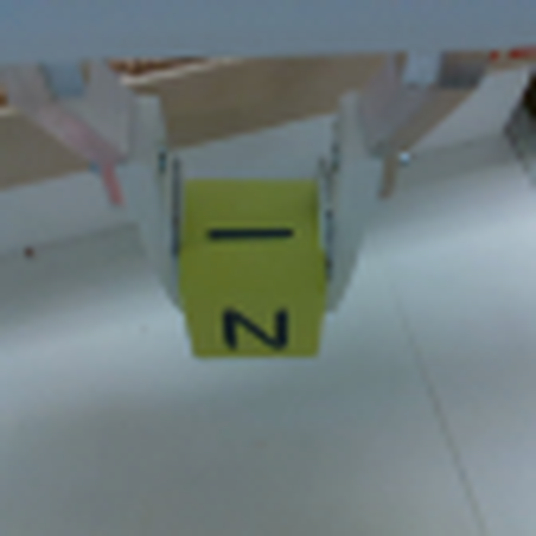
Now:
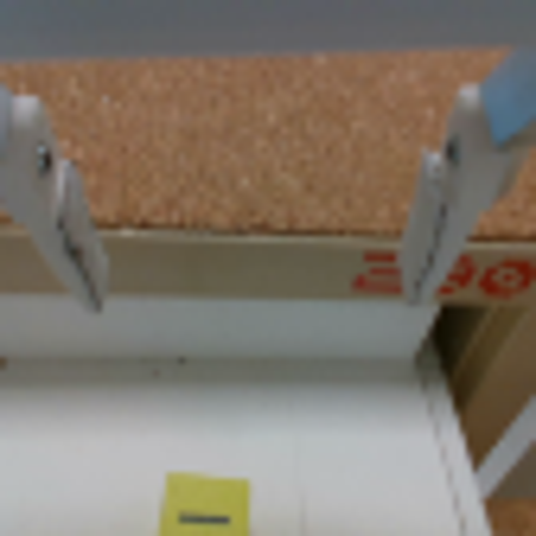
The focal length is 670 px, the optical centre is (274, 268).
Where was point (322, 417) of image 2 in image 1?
[414, 226]
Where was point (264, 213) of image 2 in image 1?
out of view
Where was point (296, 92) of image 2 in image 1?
out of view
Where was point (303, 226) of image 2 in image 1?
out of view
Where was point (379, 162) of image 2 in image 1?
out of view
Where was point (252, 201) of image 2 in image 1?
out of view
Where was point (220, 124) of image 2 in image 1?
out of view
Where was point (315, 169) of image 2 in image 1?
out of view
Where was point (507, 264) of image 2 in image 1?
out of view
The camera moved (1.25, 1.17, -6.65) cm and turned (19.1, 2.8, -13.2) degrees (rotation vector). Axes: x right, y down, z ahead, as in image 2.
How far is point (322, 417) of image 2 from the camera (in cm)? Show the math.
Match in image 1: (414, 226)
Lens distortion: small
Corrected for the turn = (414, 226) rotated by (-19.1, -2.8, 13.2) degrees = (365, 483)
Disparity in y = 483 - 417 = 66 px
Pixels from centre = 483 - 268 = 215 px
Depth = (focal length * move down - pixels from centre * move ahead) / disparity = (670 * 1.17 - 215 * (-6.65)) / 66 = (783.9 - (-1429.75)) / 66 = 2213.65 / 66 = 33.5 cm
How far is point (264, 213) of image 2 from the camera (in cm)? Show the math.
Match in image 1: out of view, so can't triangulate
Estimated depth ≈ 27.3 cm
